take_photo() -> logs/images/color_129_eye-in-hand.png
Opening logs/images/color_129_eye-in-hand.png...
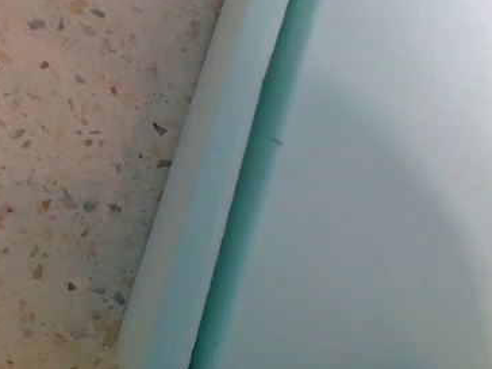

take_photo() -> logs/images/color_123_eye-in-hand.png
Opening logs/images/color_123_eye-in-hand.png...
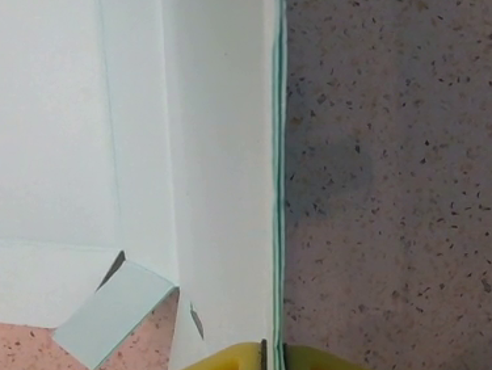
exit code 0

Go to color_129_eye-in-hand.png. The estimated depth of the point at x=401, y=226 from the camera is 88 mm.
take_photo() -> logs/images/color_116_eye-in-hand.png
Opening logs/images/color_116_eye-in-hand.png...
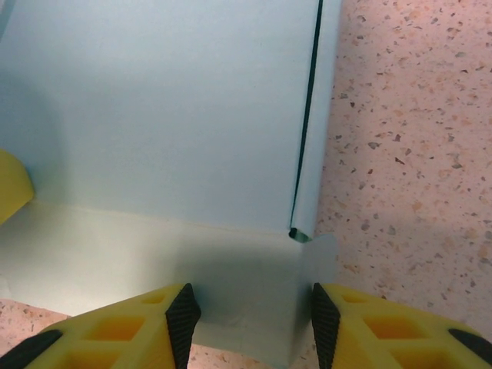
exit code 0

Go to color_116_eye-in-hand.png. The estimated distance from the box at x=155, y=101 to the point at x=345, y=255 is 92 mm.
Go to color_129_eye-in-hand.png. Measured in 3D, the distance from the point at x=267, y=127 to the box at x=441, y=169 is 33 mm.
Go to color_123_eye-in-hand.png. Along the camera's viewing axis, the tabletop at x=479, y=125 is 231 mm out.
